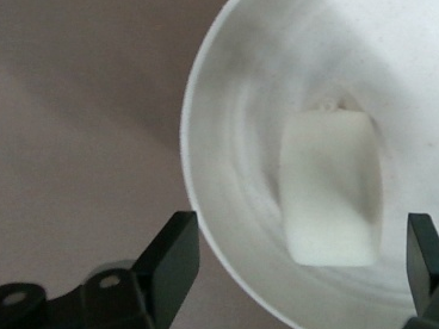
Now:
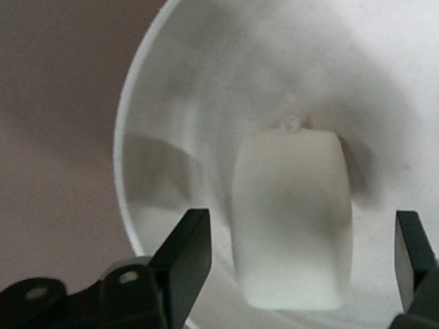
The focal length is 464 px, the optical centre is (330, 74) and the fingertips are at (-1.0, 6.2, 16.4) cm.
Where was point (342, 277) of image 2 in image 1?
[375, 236]
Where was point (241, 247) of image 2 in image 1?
[288, 207]
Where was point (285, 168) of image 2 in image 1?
[326, 140]
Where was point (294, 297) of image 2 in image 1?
[332, 255]
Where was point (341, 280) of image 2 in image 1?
[374, 239]
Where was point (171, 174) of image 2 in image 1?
[226, 148]
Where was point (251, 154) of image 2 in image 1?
[295, 131]
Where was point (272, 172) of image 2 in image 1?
[315, 143]
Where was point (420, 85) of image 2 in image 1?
out of view
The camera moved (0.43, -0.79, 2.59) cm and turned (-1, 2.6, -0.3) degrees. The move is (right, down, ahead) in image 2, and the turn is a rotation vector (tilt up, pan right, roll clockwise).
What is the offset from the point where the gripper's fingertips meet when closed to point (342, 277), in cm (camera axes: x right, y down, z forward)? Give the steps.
In image 1: (375, 236)
Lens distortion: small
With the camera's turn undone = (375, 236) rotated by (1, -2.6, 0.3) degrees = (353, 227)
Parallax in y = 227 − 277 = -50 px
Pixels from centre = 227 − 74 = 153 px
Depth = (focal length × move down − pixels from centre × move ahead) ÷ parallax = (464 × (-0.79) − 153 × 2.59) ÷ (-50) = (-366.56 − 396.27) ÷ (-50) = -762.83 ÷ (-50) = 15.3 cm
Right of the camera = (x − centre x) × depth ÷ focal length = (342 − 330) × 15.3 ÷ 464 = 0.4 cm
Down from the camera = (y − centre y) × depth ÷ focal length = (277 − 74) × 15.3 ÷ 464 = 6.7 cm
From the fingertips = (right, down, depth) − fingertips = (0.4, 6.7, 15.3) − (-1.0, 6.2, 16.4) = (1.4, 0.5, -1.1) cm
Between the fingers? yes
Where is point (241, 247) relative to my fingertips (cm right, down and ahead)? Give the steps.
In image 1: (288, 207)
Lens distortion: small
With the camera's turn undone = (288, 207) rotated by (1, -2.6, 0.3) degrees = (266, 199)
Parallax in y = 199 − 247 = -48 px
Pixels from centre = 199 − 74 = 125 px
Depth = (focal length × move down − pixels from centre × move ahead) ÷ parallax = (464 × (-0.79) − 125 × 2.59) ÷ (-48) = (-366.56 − 323.75) ÷ (-48) = -690.31 ÷ (-48) = 14.4 cm
Right of the camera = (x − centre x) × depth ÷ focal length = (241 − 330) × 14.4 ÷ 464 = -2.8 cm
Down from the camera = (y − centre y) × depth ÷ focal length = (247 − 74) × 14.4 ÷ 464 = 5.4 cm
From the fingertips = (right, down, depth) − fingertips = (-2.8, 5.4, 14.4) − (-1.0, 6.2, 16.4) = (-1.8, -0.8, -2.0) cm
Between the fingers? maybe
